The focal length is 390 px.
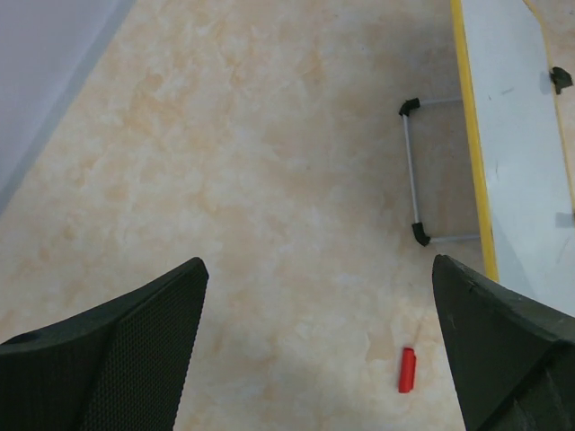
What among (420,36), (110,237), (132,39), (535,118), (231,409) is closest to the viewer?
(535,118)

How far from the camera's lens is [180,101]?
47.1cm

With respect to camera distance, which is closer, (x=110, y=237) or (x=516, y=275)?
(x=516, y=275)

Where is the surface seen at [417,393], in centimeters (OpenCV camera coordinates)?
(12.7, 17.5, 36.9)

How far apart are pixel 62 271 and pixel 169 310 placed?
41.7 cm

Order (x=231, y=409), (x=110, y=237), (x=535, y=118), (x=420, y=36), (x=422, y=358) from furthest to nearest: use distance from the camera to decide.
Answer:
1. (x=110, y=237)
2. (x=420, y=36)
3. (x=231, y=409)
4. (x=422, y=358)
5. (x=535, y=118)

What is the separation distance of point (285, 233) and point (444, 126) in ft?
0.680

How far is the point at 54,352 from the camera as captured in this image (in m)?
0.067

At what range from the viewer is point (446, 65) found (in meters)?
0.417

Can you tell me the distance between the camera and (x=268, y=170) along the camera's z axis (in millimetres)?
436

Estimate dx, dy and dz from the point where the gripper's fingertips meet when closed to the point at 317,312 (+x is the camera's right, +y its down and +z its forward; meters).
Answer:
(0.019, 0.081, 0.252)

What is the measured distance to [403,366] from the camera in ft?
1.212

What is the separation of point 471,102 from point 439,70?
221 millimetres

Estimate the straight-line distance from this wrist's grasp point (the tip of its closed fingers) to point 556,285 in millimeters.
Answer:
235

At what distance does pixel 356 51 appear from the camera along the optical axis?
0.440 m

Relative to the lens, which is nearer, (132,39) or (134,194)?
(134,194)

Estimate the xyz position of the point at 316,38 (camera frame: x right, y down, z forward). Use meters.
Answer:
(0.035, -0.208, 0.452)

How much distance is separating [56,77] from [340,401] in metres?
0.504

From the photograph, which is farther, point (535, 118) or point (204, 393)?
point (204, 393)

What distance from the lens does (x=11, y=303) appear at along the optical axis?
1.537ft

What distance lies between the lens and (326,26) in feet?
1.483

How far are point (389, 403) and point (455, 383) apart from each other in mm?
290

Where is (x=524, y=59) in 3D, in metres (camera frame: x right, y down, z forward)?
(0.200, -0.132, 0.309)

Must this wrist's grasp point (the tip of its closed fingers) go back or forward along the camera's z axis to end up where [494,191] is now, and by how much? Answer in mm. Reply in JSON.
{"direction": "forward", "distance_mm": 74}

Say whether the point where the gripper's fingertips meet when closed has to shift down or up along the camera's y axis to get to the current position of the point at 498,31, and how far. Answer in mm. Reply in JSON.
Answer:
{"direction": "up", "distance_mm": 156}

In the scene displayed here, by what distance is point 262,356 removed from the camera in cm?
40.4

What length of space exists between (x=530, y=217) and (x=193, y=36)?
1.392ft
